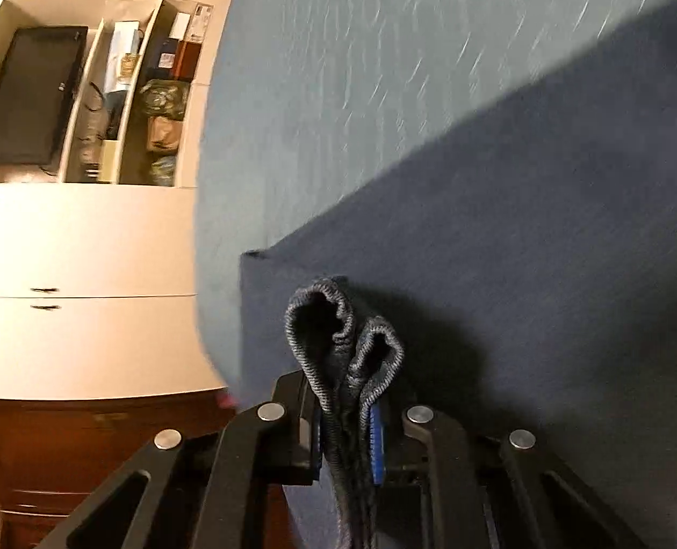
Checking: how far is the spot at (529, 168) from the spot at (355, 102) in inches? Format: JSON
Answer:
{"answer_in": 5.5}
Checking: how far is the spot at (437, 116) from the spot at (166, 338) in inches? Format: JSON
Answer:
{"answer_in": 55.9}
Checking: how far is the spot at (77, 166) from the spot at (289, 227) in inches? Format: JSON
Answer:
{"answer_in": 62.7}
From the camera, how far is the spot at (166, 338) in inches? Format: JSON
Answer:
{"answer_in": 50.3}
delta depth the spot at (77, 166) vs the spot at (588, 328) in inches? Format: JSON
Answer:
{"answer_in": 42.5}
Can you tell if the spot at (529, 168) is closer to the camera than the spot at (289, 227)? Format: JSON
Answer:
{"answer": true}
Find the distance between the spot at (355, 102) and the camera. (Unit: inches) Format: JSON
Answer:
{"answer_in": 8.3}
